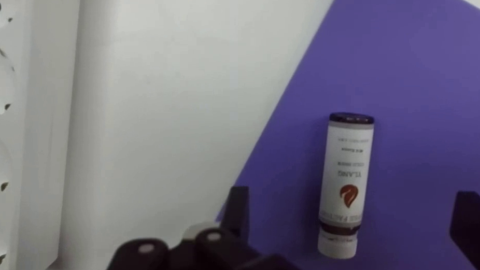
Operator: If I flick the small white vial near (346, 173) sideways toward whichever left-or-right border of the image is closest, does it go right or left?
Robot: right
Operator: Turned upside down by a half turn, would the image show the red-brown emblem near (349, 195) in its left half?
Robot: yes
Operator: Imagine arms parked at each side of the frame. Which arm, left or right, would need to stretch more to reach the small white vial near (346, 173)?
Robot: left
